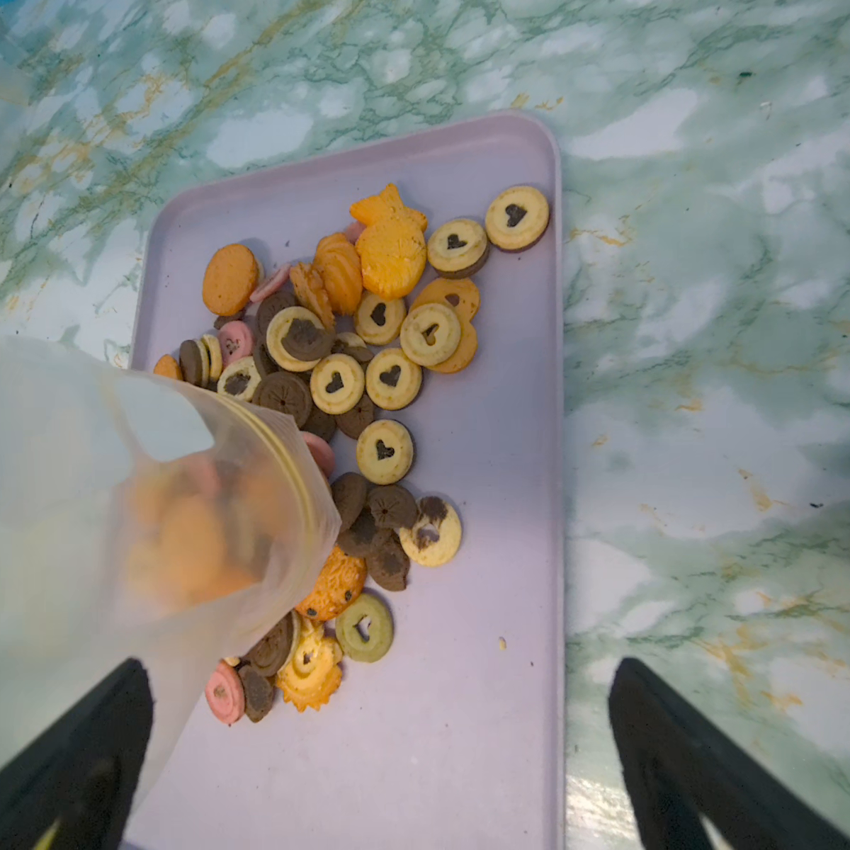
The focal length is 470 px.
> How much more must the gripper move forward for its fingers to be level with the cookies at pixel (367, 354), in centimetres?
17.8cm
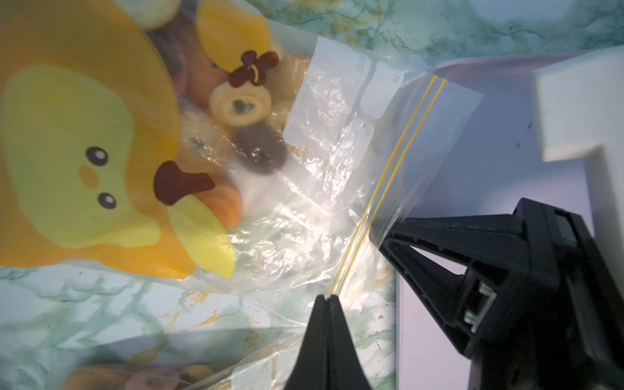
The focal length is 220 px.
> How much more must the gripper move forward for its fingers to be level with the lilac tray at pixel (432, 338), in centimetres?
5.9cm
